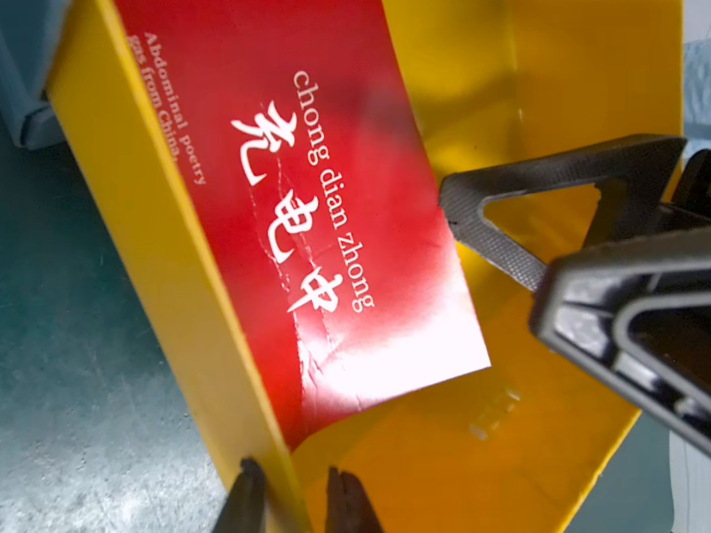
### need to line up on the red postcard at (291, 170), how much each way
0.3 cm to the left and 5.3 cm up

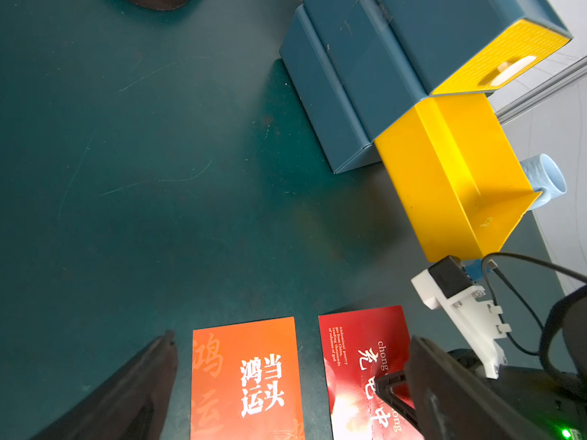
### need to line up on the orange postcard at (244, 380), how much each way
4.4 cm to the left and 13.4 cm down

